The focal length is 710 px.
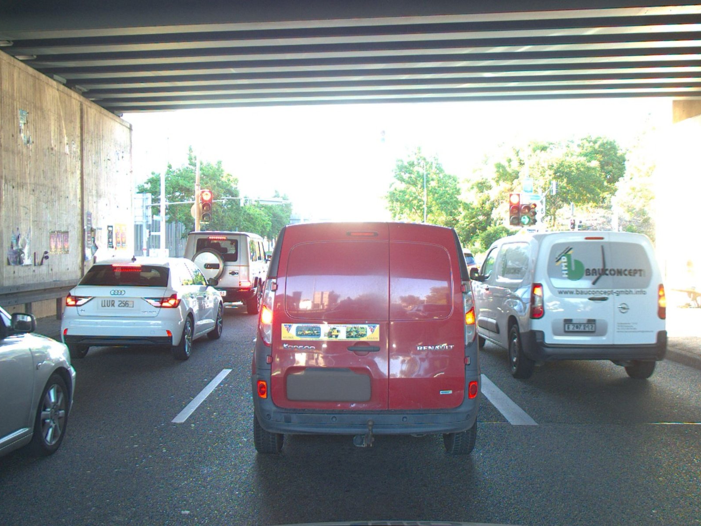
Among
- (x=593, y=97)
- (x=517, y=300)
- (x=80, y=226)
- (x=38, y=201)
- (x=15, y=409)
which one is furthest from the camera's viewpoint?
(x=593, y=97)

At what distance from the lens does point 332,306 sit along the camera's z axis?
5.07 meters

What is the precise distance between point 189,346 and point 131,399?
255 centimetres

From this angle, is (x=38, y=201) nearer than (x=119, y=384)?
No

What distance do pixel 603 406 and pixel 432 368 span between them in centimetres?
316

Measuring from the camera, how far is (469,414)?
5.05 metres

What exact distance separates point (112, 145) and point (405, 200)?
180 ft

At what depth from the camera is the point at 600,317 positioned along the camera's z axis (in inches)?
318

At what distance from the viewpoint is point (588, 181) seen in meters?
68.4

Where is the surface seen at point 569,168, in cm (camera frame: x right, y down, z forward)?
(2146, -884, 6860)

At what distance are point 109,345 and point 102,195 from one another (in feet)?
29.8

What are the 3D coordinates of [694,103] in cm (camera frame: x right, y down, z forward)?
(923, -409, 1875)

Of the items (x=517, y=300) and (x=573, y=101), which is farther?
(x=573, y=101)

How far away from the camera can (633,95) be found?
1795 cm

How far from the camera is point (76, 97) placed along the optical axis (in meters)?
16.1

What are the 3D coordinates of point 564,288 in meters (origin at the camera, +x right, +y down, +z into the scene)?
(2.48, 0.29, 8.16)

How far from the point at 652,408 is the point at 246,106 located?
14.5m

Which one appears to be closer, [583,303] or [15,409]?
[15,409]

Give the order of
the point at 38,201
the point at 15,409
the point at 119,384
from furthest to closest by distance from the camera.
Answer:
the point at 38,201
the point at 119,384
the point at 15,409

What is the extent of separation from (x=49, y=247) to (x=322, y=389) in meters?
11.4

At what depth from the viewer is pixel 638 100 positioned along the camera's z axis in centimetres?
1812

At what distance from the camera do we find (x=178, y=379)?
8.75 m

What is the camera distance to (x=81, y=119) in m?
16.5
